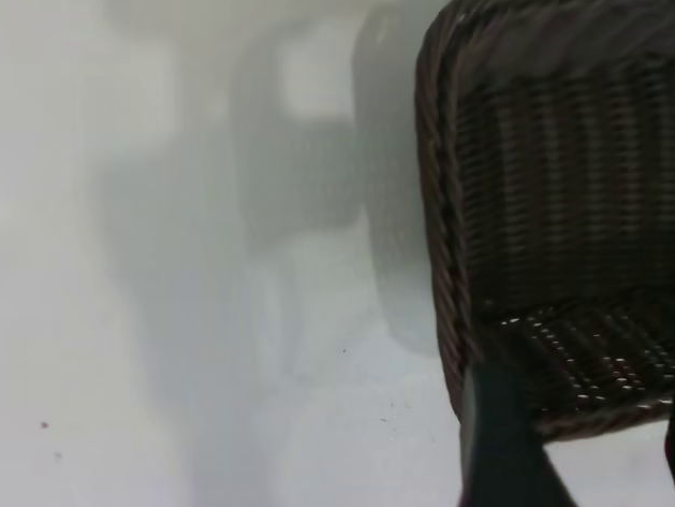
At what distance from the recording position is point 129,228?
1.171ft

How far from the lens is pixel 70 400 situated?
0.375 meters

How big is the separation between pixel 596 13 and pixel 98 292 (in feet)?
0.928

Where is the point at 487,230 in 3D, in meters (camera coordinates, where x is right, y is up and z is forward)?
(0.085, 0.013, 0.374)

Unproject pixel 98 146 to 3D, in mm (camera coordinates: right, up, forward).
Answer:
(-124, 55, 344)

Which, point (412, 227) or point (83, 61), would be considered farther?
point (412, 227)

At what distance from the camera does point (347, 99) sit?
35.7 centimetres

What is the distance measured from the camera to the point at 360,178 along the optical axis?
368 millimetres

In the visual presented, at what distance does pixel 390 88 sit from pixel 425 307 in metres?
0.129

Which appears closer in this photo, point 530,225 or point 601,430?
point 601,430

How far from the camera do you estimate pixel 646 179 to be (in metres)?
0.379

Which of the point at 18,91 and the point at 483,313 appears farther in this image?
the point at 483,313

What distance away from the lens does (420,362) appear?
401 millimetres

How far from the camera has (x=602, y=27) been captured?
30.4 centimetres

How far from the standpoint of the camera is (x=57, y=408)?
1.229 feet

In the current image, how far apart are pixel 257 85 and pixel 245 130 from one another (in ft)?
0.080

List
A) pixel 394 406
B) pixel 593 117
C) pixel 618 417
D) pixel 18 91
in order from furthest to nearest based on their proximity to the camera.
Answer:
pixel 394 406 → pixel 593 117 → pixel 18 91 → pixel 618 417

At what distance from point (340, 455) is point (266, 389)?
0.065 meters

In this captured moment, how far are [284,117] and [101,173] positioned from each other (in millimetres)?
100

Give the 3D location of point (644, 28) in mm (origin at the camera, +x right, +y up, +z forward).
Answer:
(145, 106, 314)

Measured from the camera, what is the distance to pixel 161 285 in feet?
1.203

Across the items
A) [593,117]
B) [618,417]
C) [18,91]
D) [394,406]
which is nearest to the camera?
[618,417]

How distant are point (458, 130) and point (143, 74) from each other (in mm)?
168
